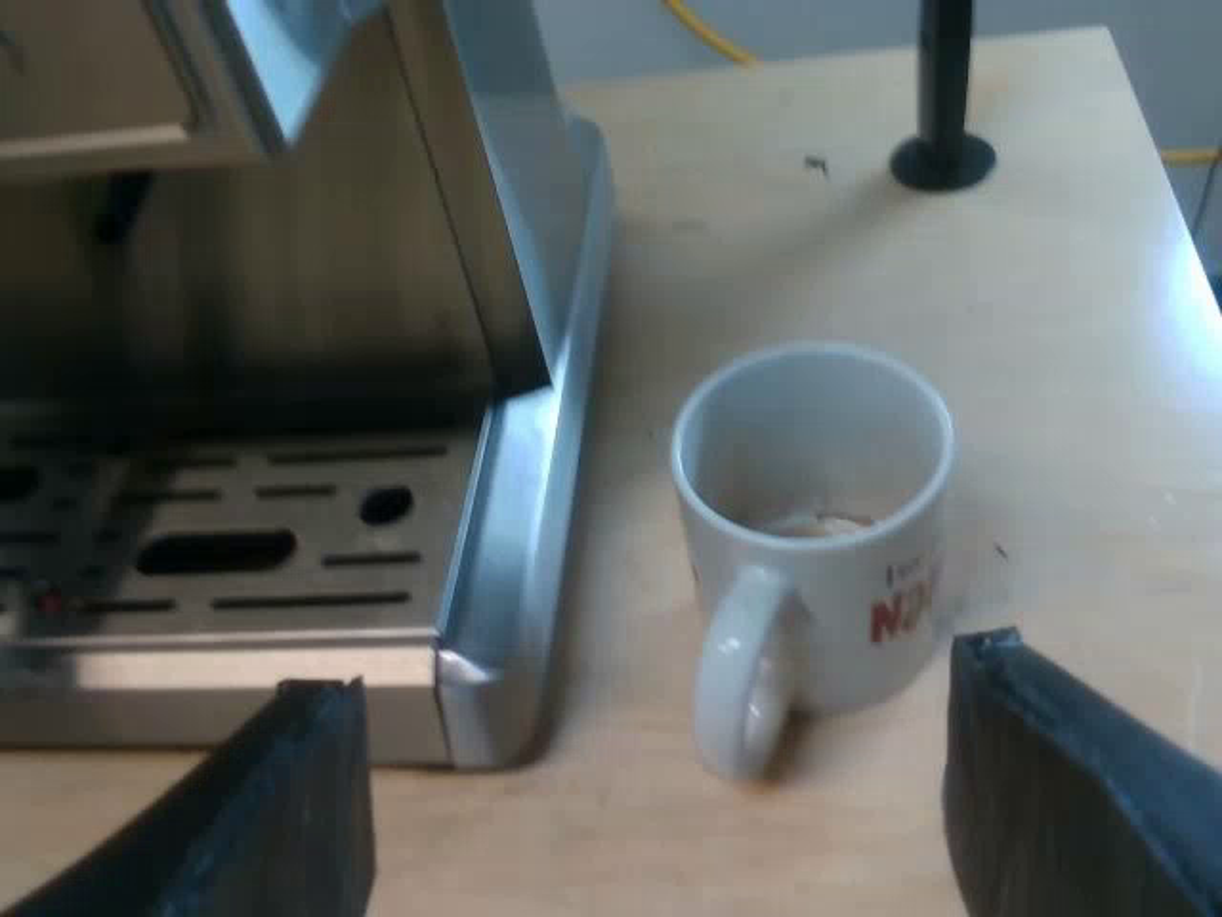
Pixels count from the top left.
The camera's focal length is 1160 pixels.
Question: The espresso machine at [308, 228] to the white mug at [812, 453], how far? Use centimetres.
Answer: 18.4

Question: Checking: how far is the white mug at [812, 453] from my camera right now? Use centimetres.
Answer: 39.0

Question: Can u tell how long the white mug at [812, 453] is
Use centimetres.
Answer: 11.8

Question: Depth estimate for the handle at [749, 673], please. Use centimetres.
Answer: 30.7

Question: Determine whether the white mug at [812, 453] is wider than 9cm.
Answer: no

